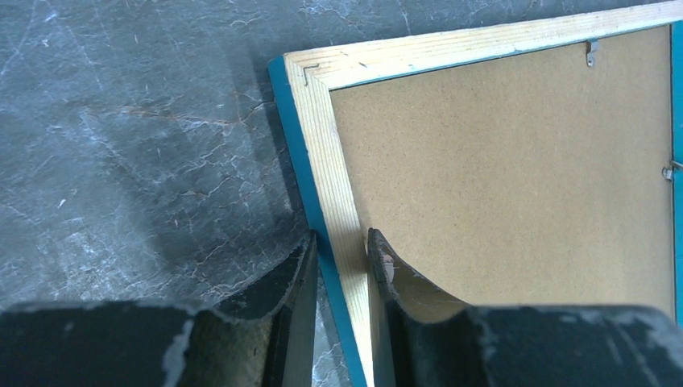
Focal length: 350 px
- Is the small metal fastener located at x=591, y=43 left or right of the robot hand? Tell me briefly.
- Easy: right.
- What's the along-axis gap between the gripper tips and the small metal fastener located at x=591, y=43? Tell me briefly.
- Approximately 5.1 inches.
